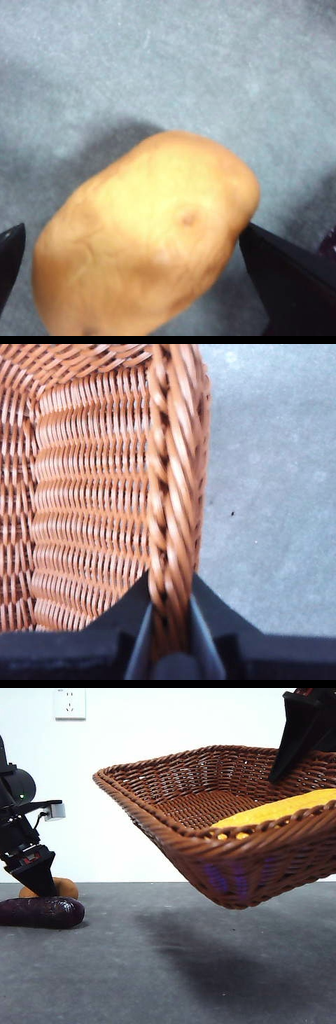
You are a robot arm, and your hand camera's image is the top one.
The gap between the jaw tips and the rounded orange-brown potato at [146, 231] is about 28 mm.
